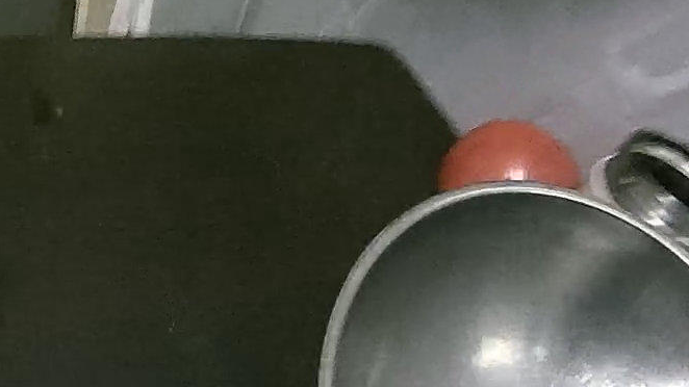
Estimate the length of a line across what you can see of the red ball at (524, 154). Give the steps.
Real size ≈ 5.9 cm
Opposite edges: (445, 155), (571, 154)
Size in pixels = √((571 − 445)² + (155 − 154)²) = 126 px
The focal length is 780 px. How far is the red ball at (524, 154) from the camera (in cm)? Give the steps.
Distance from the camera = focal length × real size ÷ size in pixels = 780 × 5.9 ÷ 126 = 36.5 cm
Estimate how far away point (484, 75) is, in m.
0.435
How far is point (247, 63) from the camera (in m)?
0.438
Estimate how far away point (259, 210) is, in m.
0.358
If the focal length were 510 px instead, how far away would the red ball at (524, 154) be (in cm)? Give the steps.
Distance from the camera = focal length × real size ÷ size in pixels = 510 × 5.9 ÷ 126 = 23.9 cm
